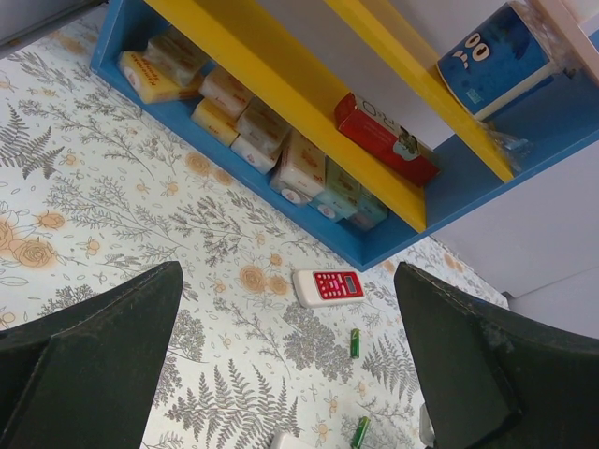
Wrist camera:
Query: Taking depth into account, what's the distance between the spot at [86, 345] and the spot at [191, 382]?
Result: 0.316 meters
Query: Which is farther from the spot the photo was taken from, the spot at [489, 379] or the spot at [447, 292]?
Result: The spot at [447, 292]
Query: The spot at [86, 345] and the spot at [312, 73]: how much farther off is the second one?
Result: 0.475 meters
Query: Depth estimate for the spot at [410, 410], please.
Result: 0.538 meters
